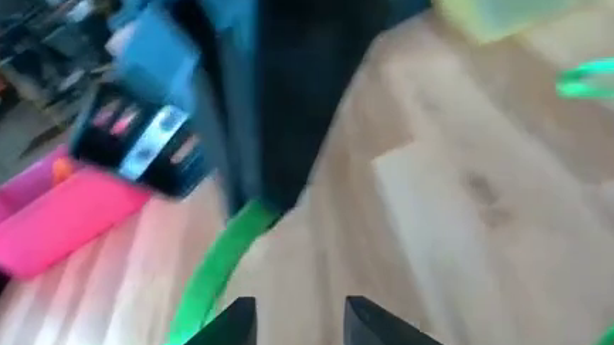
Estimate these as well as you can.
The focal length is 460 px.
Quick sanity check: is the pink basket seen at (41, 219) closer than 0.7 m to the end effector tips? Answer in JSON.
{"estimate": true}

